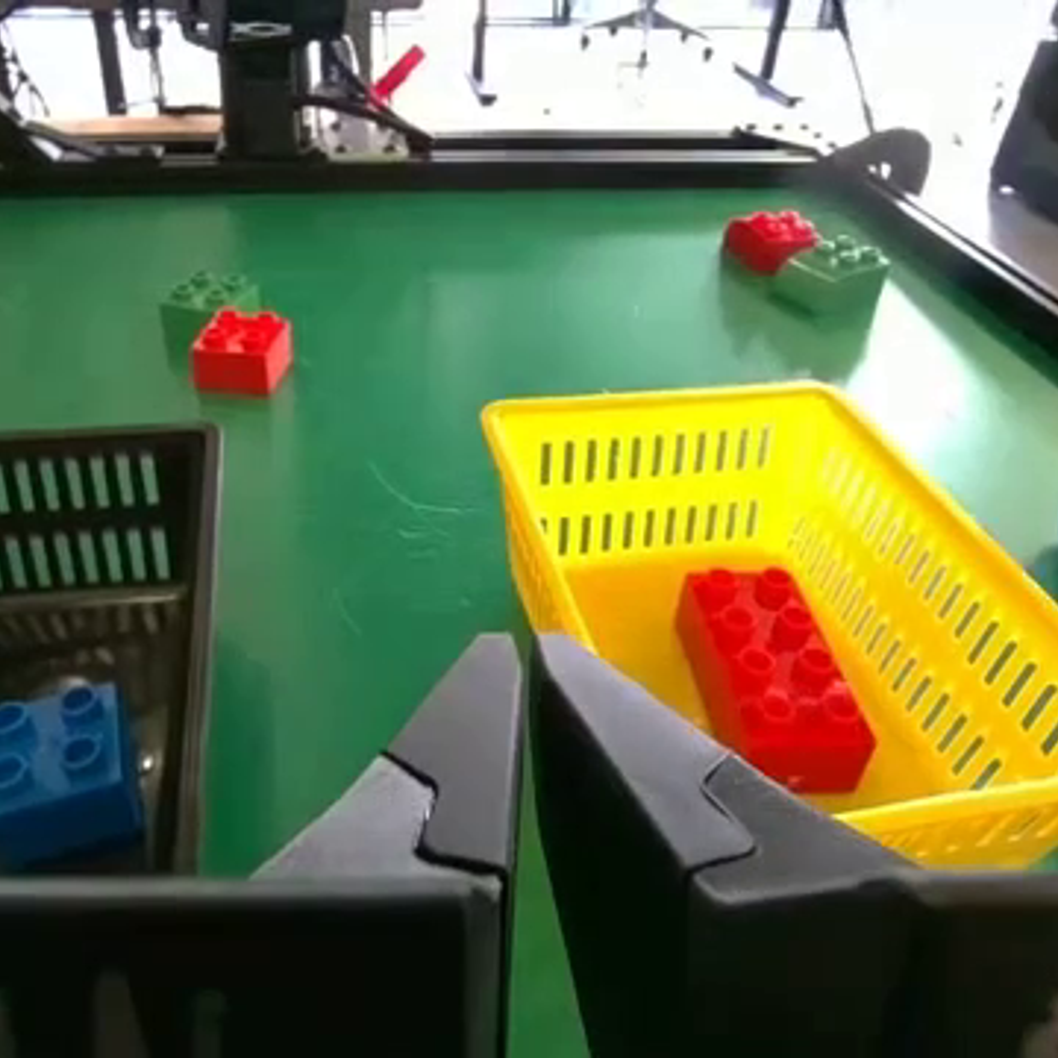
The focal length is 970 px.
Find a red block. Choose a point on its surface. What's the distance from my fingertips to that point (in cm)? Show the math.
Where the fingertips would meet: pixel (548, 693), depth ≈ 10.9 cm
Red block: pixel (774, 692), depth ≈ 23.6 cm
Forward = object depth - fingertip depth = 23.6 - 10.9 = 12.7 cm
Right of the fingertips ≈ 6.8 cm
Down from the fingertips ≈ 2.1 cm
Total distance = √(forward² + right² + down²) = √(12.7² + 6.8² + 2.1²) = 14.6 cm
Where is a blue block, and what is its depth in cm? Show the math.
Position in the image: (57, 762)
Edges: (36, 699), (67, 852)
Size in the image = √((67 - 36)² + (852 - 699)²) = 156 px
Real size ≈ 3.6 cm
Distance = focal length × real size / size in the image = 970 × 3.6 / 156 = 22.4 cm
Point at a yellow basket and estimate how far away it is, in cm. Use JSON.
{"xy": [677, 483], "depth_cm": 29.5}
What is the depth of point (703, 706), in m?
0.259
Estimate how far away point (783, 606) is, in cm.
26.3
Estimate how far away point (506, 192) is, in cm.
59.6
